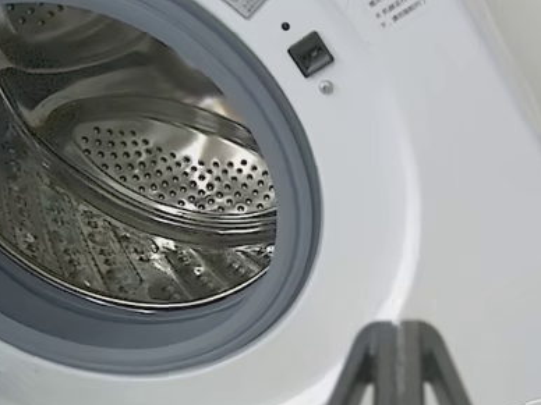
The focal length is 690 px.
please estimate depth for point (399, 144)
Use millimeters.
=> 469 millimetres
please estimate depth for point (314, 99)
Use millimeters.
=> 471 millimetres
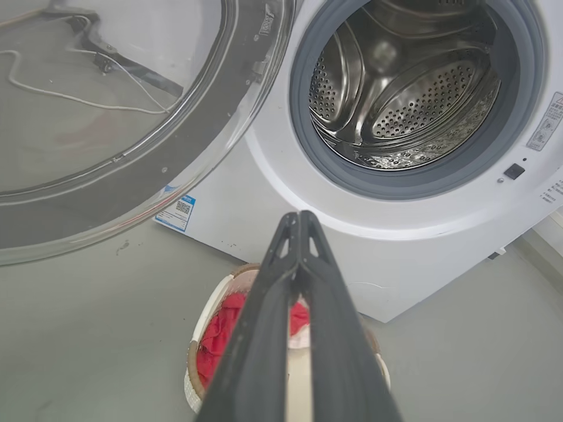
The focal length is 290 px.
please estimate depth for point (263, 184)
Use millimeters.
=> 518 millimetres
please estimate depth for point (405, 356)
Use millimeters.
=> 707 millimetres
